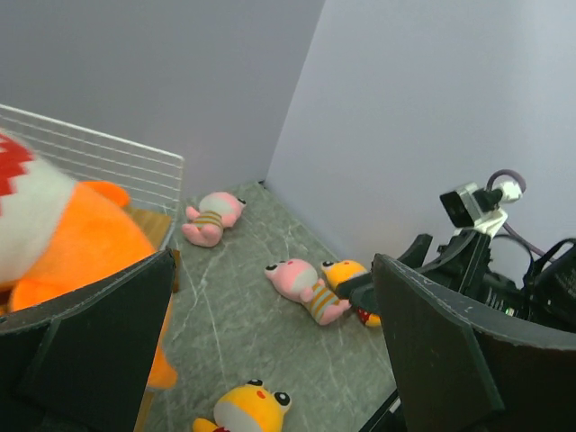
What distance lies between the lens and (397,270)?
0.392 ft

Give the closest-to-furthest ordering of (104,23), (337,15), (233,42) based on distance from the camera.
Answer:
(104,23)
(233,42)
(337,15)

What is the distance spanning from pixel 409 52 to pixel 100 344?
818 millimetres

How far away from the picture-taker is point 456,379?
76 mm

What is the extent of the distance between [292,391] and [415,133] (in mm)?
599

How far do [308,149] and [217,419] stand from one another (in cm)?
71.5

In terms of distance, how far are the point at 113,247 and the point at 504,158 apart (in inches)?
27.81

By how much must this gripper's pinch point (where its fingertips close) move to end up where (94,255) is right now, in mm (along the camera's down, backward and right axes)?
(5, -70, -115)

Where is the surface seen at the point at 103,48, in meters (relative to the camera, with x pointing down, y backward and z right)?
(-0.292, -0.599, -0.314)

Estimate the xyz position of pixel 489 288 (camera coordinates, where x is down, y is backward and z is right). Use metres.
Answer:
(0.064, -0.320, 0.185)

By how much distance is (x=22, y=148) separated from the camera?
0.706ft

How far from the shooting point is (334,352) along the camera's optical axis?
0.765 m

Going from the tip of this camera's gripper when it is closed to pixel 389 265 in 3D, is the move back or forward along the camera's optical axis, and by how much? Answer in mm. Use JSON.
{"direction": "back", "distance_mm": 23}

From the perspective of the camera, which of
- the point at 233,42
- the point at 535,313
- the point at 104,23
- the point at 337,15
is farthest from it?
the point at 337,15

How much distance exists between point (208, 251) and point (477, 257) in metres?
0.677

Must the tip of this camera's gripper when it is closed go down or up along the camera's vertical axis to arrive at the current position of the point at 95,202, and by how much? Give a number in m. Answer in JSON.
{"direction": "up", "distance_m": 0.028}

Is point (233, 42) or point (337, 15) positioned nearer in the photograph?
point (233, 42)

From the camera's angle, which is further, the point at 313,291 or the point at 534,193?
the point at 313,291

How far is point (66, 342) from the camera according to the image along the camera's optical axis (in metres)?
0.078

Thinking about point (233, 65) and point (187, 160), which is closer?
point (233, 65)

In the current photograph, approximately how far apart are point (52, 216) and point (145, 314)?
0.130 metres

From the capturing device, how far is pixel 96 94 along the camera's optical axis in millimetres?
643

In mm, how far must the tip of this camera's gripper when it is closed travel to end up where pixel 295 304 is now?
705

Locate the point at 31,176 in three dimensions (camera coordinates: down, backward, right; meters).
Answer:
(-0.024, -0.203, -0.149)

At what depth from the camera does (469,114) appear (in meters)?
0.694

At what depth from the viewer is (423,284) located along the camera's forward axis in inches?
4.16

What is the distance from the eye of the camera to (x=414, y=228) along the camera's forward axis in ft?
2.786
